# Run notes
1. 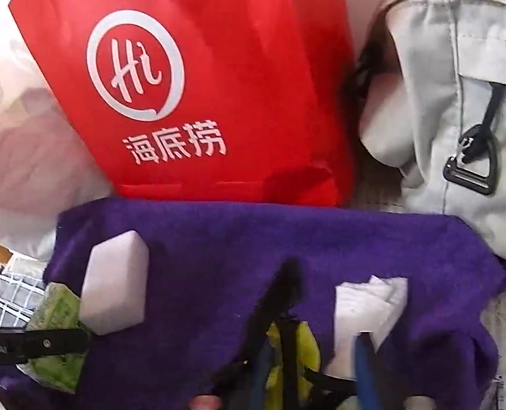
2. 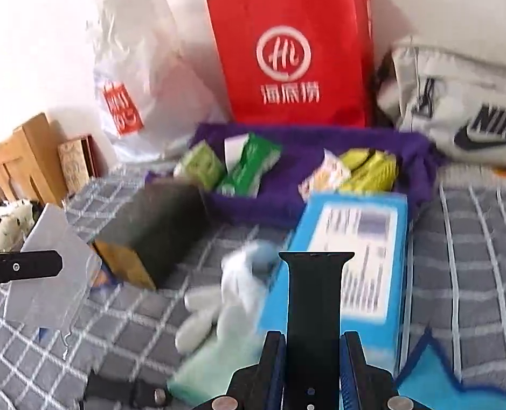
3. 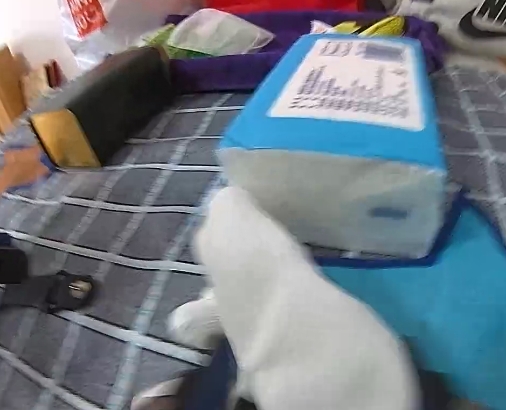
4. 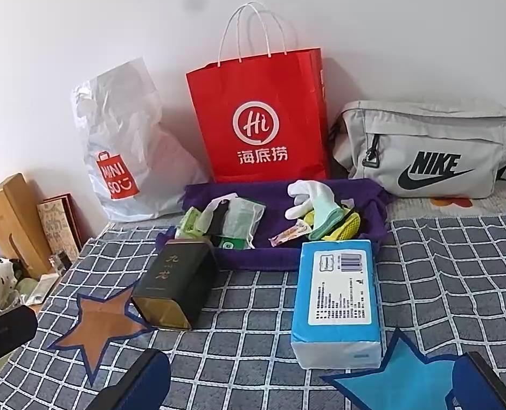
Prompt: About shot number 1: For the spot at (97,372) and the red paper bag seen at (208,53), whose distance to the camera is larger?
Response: The spot at (97,372)

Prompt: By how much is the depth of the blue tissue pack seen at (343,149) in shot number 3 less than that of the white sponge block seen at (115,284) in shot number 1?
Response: 0.118 meters

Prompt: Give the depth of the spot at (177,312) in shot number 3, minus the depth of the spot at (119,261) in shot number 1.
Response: -0.121 meters

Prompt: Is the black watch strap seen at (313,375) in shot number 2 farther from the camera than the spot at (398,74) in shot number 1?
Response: No

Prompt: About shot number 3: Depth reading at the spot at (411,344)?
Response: 0.108 meters

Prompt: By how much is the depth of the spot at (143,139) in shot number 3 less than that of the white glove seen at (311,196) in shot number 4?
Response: 0.232 meters

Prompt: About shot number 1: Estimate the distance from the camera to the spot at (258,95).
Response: 0.188 meters

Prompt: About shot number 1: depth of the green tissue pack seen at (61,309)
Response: 0.216 meters

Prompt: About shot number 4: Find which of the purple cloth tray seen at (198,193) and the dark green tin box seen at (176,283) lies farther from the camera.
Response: The purple cloth tray

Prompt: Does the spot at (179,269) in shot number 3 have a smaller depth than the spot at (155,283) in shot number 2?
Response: Yes

